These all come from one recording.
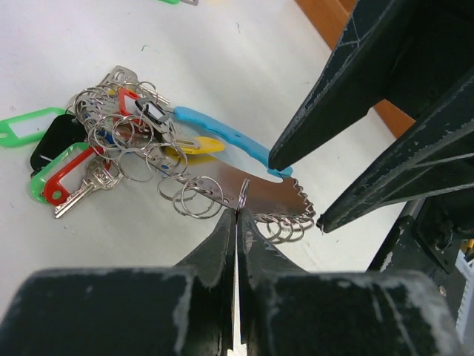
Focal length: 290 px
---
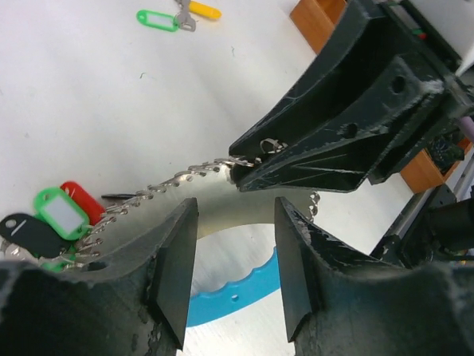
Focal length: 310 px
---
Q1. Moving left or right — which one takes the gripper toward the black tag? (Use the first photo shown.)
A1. Left.

